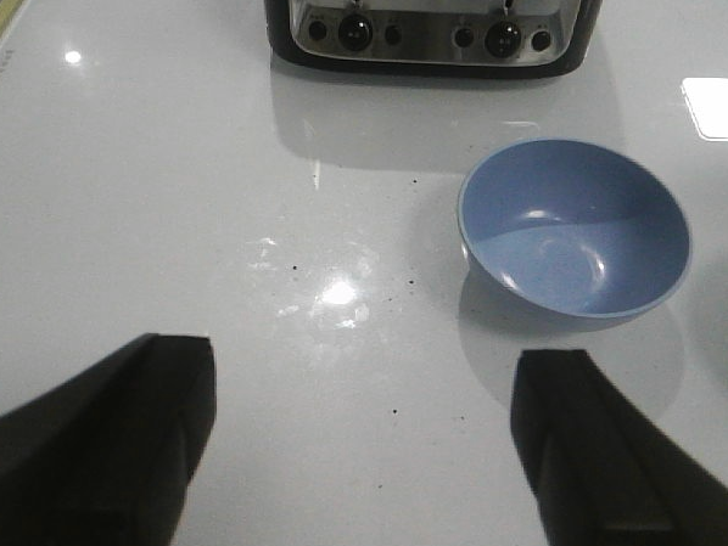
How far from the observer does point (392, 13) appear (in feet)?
1.467

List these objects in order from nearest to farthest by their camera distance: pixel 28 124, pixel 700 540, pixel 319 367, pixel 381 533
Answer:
pixel 700 540
pixel 381 533
pixel 319 367
pixel 28 124

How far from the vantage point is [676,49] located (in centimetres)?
51.6

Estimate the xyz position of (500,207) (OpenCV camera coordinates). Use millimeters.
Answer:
(92, -44, 400)

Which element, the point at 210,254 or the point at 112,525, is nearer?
the point at 112,525

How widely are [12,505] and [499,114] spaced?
0.457 meters

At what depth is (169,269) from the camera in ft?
1.290

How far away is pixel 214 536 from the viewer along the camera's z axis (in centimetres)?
30.6

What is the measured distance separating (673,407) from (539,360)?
28.3cm

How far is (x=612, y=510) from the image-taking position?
0.073m

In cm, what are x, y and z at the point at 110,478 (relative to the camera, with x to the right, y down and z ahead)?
(-3.2, 2.6, 7.8)

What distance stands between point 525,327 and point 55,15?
502mm

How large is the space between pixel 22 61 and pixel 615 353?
0.520 m

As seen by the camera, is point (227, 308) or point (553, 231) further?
point (553, 231)

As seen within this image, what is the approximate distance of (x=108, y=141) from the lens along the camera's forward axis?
18.02 inches

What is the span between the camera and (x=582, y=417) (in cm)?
8.9

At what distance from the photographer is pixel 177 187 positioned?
432mm

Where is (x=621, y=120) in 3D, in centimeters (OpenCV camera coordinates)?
(20.4, -12.1, 46.8)

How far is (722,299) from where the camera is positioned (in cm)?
37.9

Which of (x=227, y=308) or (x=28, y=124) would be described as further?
(x=28, y=124)

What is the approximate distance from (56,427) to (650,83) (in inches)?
20.84

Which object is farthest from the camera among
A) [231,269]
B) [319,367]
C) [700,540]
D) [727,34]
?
[727,34]

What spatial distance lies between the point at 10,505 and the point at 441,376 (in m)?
0.298
